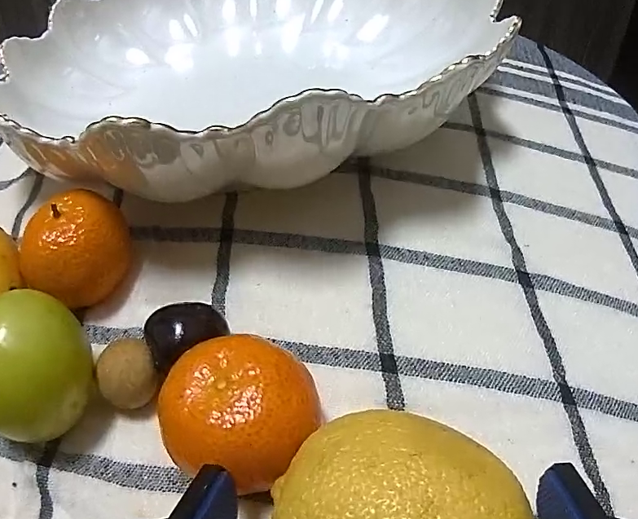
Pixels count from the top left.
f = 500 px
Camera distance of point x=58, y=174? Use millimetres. Close to 191 mm.
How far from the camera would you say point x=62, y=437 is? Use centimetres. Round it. Close to 15 cm.
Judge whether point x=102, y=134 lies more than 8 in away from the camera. No.
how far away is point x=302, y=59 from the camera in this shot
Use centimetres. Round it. It's roughly 32 cm from the lens.
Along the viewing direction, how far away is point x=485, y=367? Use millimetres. Roughly 163 mm from the viewpoint.
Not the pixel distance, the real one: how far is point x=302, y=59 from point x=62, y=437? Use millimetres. Straight line: 266 mm.
